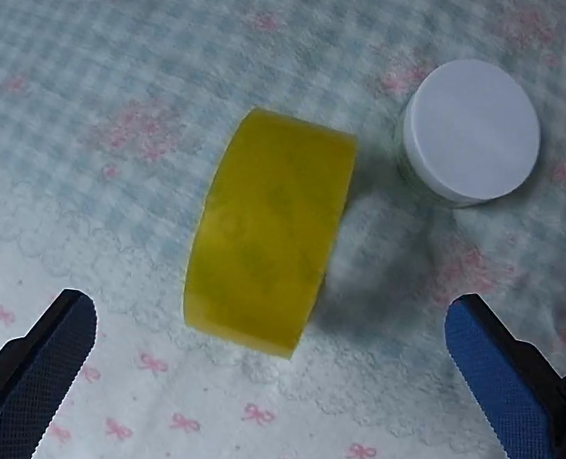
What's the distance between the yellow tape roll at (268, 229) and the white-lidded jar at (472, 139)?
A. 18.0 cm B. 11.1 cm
B
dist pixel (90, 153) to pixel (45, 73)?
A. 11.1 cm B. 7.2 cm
B
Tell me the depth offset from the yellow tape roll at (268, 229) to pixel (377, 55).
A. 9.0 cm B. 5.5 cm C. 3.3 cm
A
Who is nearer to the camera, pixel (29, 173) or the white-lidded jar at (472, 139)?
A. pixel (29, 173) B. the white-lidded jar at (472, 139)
B
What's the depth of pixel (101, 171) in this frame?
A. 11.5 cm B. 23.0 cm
B
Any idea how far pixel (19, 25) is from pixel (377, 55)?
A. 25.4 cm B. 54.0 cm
A
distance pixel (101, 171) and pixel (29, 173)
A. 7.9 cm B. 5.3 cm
B
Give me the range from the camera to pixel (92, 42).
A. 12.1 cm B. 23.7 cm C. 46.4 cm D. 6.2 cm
B
